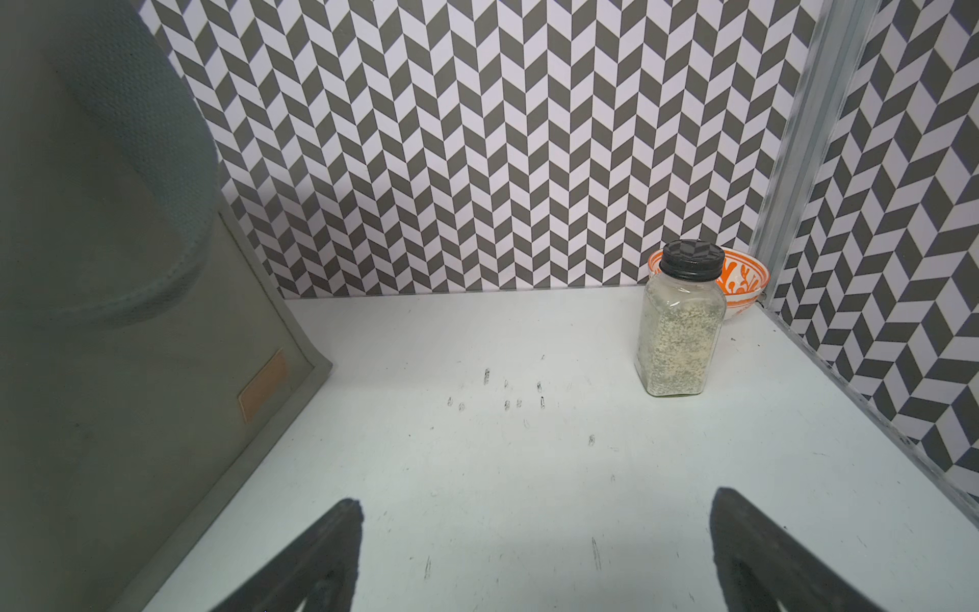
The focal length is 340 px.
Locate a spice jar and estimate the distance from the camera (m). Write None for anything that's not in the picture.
x=679, y=329, 0.263 m
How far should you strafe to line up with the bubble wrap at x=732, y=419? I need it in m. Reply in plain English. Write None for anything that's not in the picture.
None
